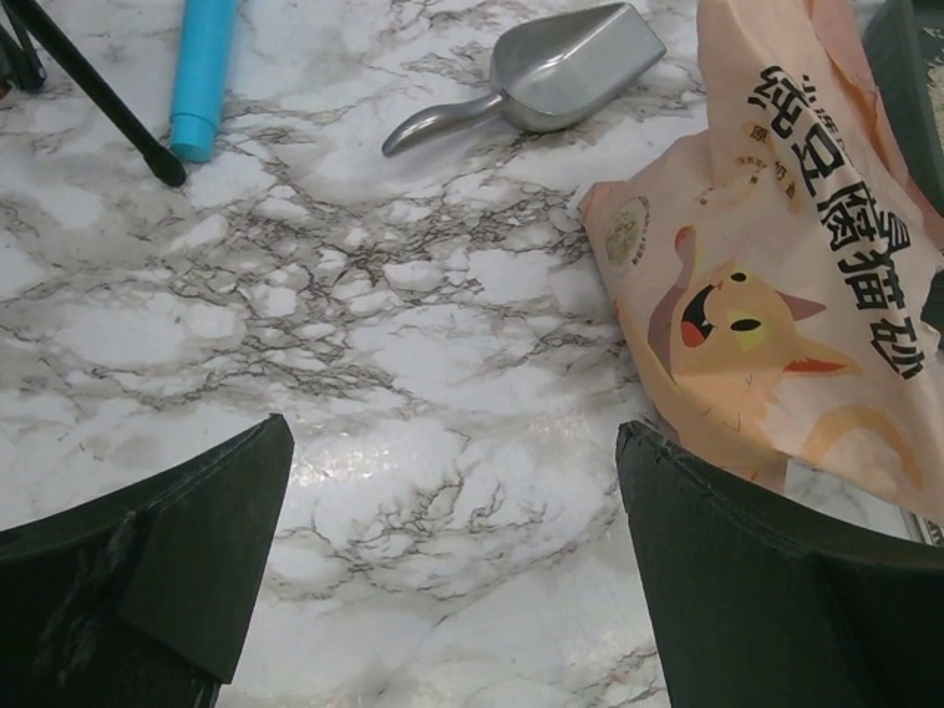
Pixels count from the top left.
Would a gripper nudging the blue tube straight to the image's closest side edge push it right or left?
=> Left.
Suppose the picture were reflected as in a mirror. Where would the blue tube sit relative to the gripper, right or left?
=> Right.
